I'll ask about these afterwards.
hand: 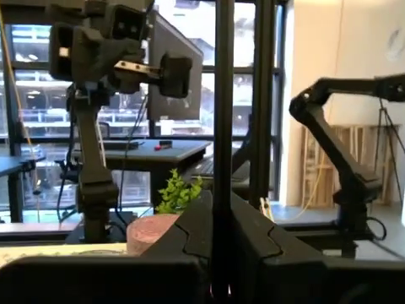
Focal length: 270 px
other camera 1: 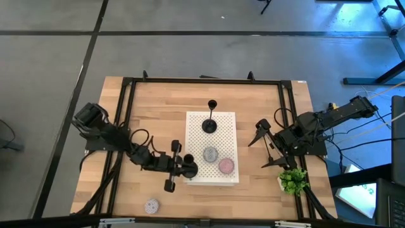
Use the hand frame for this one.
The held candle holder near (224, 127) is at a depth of 8.6 cm.
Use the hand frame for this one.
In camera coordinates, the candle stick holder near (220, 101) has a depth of 8.5 cm.
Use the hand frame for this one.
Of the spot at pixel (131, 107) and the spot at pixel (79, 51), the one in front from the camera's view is the spot at pixel (79, 51).
